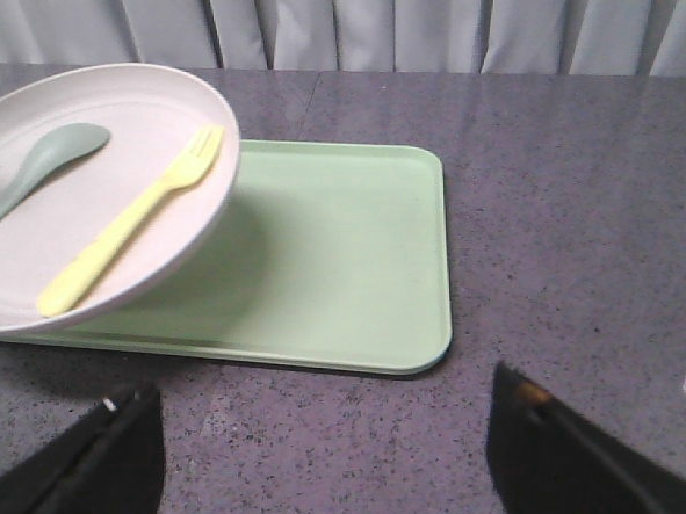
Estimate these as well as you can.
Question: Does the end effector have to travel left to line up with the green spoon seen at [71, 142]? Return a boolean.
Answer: True

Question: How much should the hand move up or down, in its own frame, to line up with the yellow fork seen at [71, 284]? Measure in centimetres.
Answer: 5.9 cm down

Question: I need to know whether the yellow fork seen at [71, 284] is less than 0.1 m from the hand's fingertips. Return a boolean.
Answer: False

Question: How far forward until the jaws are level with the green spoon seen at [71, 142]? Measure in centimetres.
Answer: Around 32.0 cm

